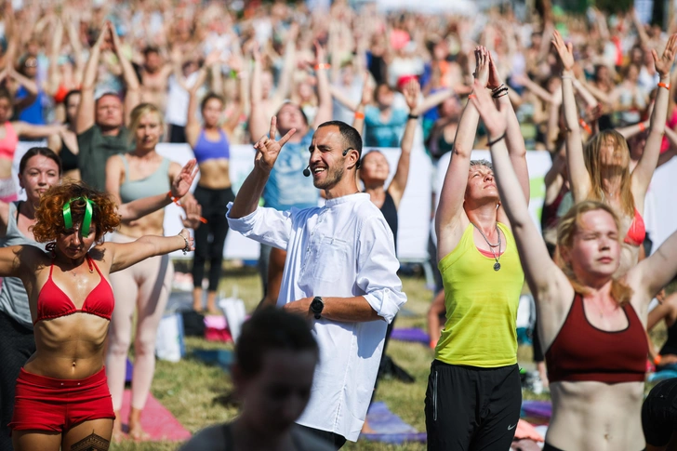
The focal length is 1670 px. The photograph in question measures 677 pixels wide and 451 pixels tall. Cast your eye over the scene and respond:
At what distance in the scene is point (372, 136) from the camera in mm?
23391

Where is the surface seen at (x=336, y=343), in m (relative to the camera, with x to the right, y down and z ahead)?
(-0.01, 0.56, 7.98)

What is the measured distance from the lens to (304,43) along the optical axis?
3275cm

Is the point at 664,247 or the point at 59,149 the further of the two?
the point at 59,149

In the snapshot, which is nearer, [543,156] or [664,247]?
[664,247]

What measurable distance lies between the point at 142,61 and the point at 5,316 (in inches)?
738

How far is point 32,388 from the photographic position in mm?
8055

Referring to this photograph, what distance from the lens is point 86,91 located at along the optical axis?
14680mm

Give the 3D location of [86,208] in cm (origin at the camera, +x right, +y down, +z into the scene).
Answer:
(-124, -8, 816)

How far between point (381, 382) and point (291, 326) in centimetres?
1075

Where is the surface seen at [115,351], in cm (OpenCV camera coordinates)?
(-162, 92, 1216)

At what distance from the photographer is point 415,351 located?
17.6 m

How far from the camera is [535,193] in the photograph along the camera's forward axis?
2170cm

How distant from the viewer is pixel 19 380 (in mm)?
8172

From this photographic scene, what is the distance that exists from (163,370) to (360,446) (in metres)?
4.13

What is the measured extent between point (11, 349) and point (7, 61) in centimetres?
1113

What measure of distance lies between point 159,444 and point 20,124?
552 centimetres

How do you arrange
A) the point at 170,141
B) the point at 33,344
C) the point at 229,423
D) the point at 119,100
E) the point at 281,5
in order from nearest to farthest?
the point at 229,423, the point at 33,344, the point at 119,100, the point at 170,141, the point at 281,5

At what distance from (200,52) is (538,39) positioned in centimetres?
736

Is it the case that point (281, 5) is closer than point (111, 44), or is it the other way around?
point (111, 44)

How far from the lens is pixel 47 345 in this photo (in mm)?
8086

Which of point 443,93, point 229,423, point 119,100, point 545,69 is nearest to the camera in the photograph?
point 229,423

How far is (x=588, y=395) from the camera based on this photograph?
6453 millimetres
